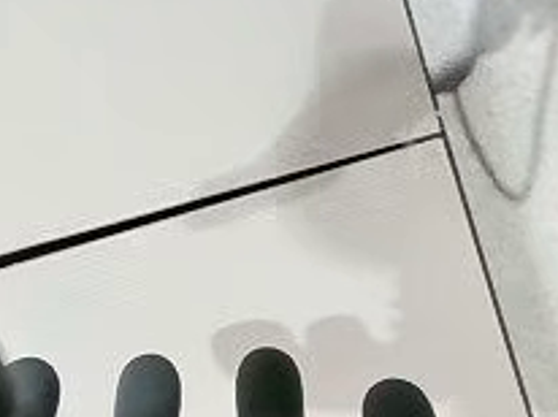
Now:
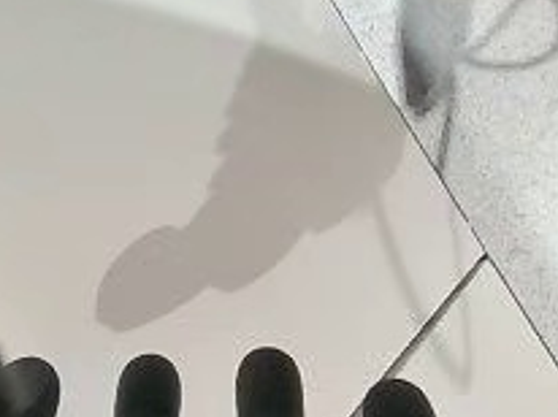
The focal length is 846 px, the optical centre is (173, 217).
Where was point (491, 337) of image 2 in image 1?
[417, 200]
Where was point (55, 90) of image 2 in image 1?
out of view
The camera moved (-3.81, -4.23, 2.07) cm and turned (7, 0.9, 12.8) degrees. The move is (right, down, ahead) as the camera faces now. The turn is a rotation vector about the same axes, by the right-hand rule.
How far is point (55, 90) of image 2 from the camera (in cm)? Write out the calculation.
Same point in image 1: out of view, so can't triangulate
Estimated depth ≈ 25.5 cm
